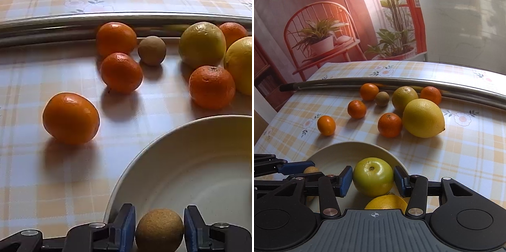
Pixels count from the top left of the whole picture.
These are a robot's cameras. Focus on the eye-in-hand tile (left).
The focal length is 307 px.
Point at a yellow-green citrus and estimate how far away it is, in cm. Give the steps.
Pixel: (201, 45)
Edge pixels: (178, 48), (225, 41)
Size in the image = sqrt((225 - 178)^2 + (48 - 41)^2) = 48 px
Real size: about 4.5 cm
Distance = focal length * real size / size in the image = 307 * 4.5 / 48 = 28.8 cm
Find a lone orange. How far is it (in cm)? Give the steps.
Pixel: (70, 117)
Edge pixels: (45, 106), (96, 132)
Size in the image = sqrt((96 - 45)^2 + (132 - 106)^2) = 57 px
Real size: about 3.9 cm
Distance = focal length * real size / size in the image = 307 * 3.9 / 57 = 21.0 cm
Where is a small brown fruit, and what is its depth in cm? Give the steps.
Pixel: (152, 50)
Edge pixels: (152, 36), (152, 67)
Size in the image = 67 - 36 = 31 px
Real size: about 2.9 cm
Distance = focal length * real size / size in the image = 307 * 2.9 / 31 = 28.7 cm
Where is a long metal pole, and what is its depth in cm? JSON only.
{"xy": [0, 37], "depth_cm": 26.5}
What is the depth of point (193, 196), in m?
0.195
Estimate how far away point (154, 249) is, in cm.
14.3
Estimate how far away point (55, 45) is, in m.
0.291
